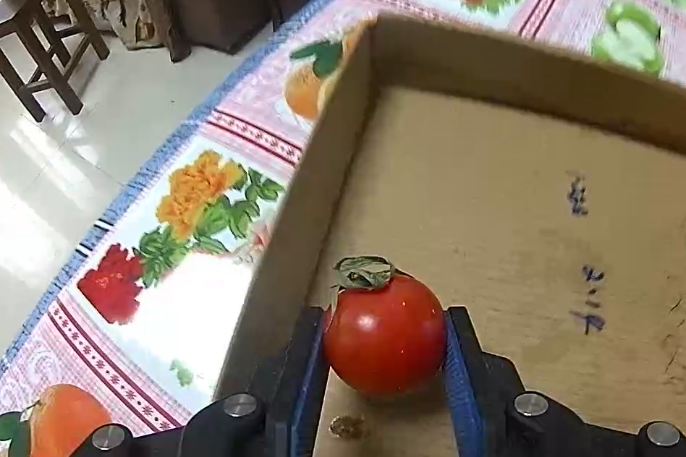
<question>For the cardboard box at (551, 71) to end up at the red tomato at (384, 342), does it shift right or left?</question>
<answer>left</answer>
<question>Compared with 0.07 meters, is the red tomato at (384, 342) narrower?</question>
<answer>yes</answer>
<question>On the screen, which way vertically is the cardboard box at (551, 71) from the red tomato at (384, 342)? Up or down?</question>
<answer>up</answer>
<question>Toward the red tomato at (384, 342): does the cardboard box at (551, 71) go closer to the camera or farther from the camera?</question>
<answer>closer</answer>
